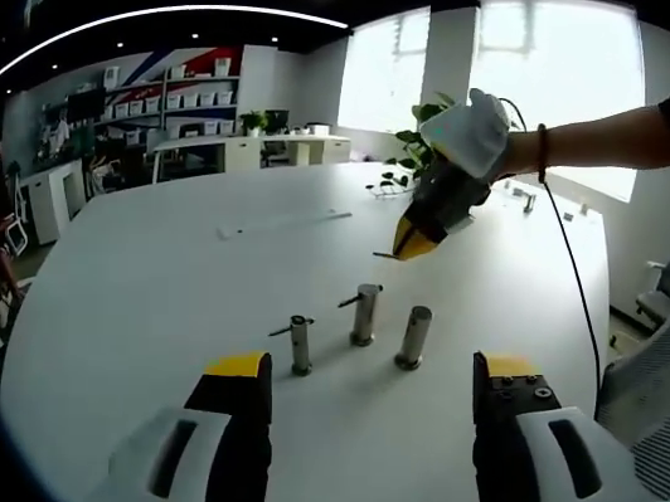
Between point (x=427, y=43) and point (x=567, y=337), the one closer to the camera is point (x=567, y=337).
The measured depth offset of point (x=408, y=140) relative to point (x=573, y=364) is 0.557 meters.
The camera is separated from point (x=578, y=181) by 1.451 meters.
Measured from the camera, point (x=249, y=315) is 0.291 meters away.
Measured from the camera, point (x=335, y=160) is 3.404 meters away.
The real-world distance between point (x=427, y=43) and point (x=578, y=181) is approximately 2.313 meters.
